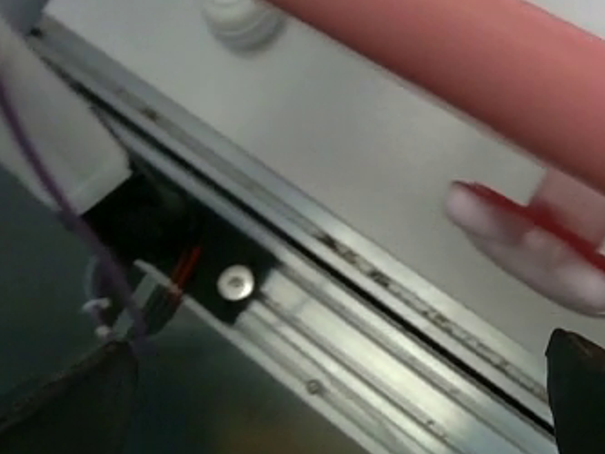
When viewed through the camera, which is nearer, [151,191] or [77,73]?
[151,191]

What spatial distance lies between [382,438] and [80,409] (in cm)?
43.2

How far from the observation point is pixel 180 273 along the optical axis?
0.606m

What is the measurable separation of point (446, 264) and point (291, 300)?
0.413 feet

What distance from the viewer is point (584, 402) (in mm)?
120

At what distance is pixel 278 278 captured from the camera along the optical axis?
577 millimetres

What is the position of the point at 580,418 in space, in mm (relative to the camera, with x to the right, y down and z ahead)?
(49, 34, 122)

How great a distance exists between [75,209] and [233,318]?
172mm

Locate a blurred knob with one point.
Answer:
[551, 240]

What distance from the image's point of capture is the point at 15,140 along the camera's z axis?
39.9 centimetres

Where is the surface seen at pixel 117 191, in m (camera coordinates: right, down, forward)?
(-0.120, -0.023, 0.479)

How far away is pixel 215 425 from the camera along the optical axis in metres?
0.579

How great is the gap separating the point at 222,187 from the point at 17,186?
217mm

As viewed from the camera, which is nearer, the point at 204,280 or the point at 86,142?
the point at 86,142

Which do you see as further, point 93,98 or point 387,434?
point 93,98

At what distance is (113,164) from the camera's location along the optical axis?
1.532ft

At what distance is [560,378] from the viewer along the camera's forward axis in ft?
0.442

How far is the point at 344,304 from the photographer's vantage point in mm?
553
